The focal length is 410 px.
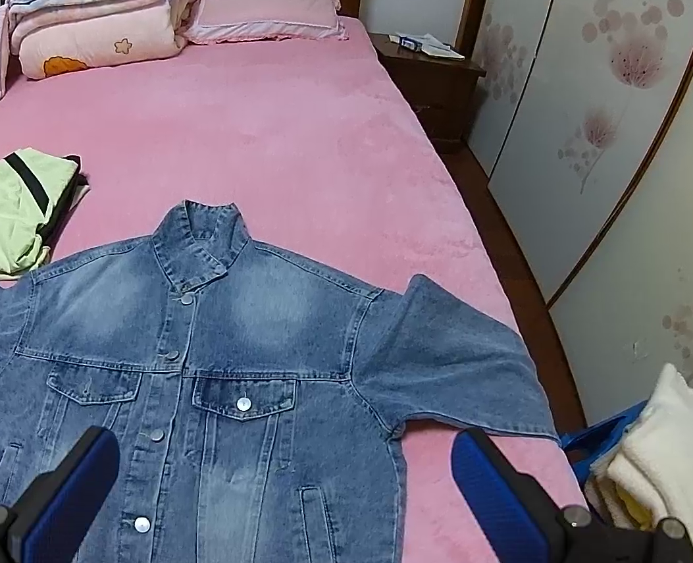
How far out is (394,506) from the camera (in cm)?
38.4

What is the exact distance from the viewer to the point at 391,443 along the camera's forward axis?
1.442 feet

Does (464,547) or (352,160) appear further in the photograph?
(352,160)

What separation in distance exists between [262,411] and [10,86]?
1603 millimetres

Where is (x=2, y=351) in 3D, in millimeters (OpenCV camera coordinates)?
(-474, 91, 403)

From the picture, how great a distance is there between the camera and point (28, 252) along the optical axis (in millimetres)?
515

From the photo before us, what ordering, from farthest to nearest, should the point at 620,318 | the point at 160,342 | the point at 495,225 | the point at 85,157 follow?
the point at 495,225, the point at 620,318, the point at 85,157, the point at 160,342

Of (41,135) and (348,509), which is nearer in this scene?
(348,509)

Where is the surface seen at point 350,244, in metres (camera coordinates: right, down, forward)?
(0.007, -0.059, 0.650)

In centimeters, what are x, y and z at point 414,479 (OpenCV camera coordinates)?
(8.3, 22.1, 41.5)

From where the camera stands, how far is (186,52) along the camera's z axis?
4.035 ft

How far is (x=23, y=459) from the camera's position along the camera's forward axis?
0.32m

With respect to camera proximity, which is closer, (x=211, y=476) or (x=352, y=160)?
(x=211, y=476)

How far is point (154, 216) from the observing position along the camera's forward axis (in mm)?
635

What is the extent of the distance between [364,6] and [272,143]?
139.9 centimetres

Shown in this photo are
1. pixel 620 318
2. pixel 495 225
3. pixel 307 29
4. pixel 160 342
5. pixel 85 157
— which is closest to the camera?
pixel 160 342

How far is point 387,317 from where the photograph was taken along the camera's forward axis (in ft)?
1.80

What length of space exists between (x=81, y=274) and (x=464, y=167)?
1.83m

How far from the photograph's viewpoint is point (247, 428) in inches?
16.73

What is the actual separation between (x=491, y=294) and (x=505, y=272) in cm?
95.5

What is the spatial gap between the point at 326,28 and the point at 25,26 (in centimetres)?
115.9

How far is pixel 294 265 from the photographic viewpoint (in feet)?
1.96

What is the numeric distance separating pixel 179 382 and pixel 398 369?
0.892 feet
